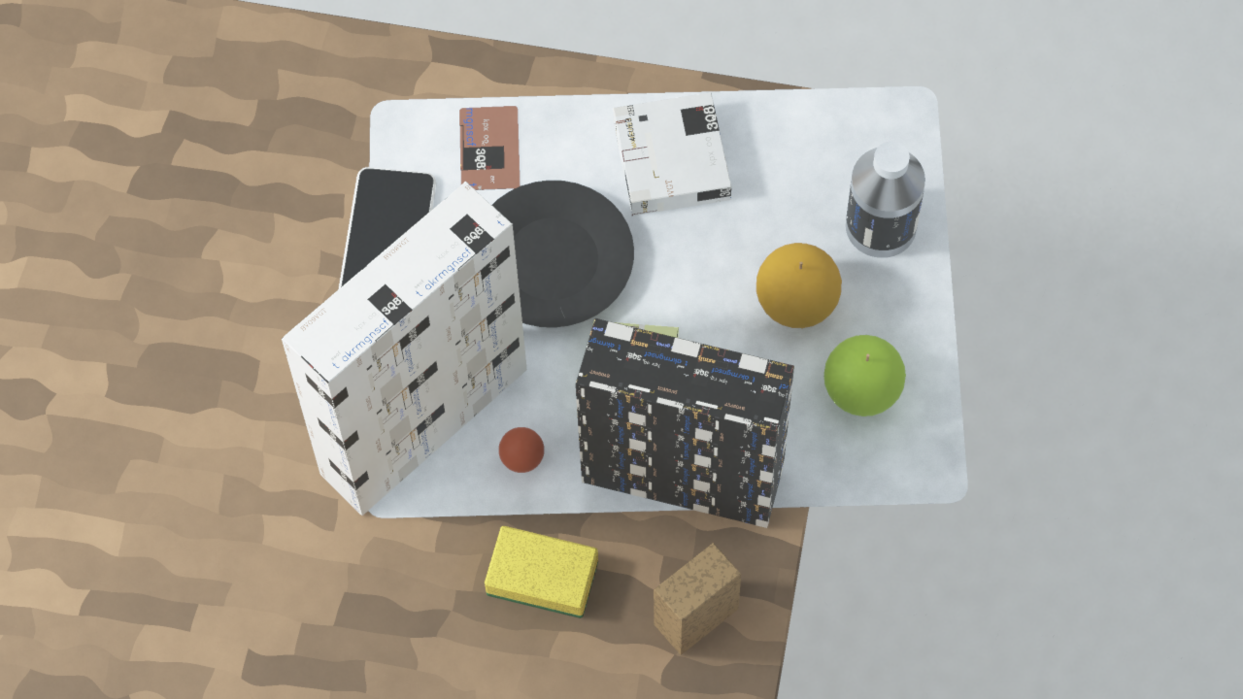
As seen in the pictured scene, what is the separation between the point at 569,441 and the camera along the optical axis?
2507 mm

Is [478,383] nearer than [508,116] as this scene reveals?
Yes

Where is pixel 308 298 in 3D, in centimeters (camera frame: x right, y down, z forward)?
(-28.0, -4.6, 256.7)

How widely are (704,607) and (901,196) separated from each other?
16.03 inches

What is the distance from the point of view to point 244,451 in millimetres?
2506

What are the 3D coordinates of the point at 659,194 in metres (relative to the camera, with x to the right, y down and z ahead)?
(0.034, -0.139, 2.575)

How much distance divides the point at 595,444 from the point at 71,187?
1.881ft

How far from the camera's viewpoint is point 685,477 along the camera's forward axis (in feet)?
7.920

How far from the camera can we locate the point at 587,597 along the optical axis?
2.435m

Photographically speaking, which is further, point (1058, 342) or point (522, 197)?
point (1058, 342)

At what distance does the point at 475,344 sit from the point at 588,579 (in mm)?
222

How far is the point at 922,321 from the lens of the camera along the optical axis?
2.550 m

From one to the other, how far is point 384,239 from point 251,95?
7.91 inches

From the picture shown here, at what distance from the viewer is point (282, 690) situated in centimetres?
241.6

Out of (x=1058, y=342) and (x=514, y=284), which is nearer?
(x=514, y=284)

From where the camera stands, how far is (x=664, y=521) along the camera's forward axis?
247.5 cm

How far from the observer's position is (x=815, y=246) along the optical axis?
8.281ft
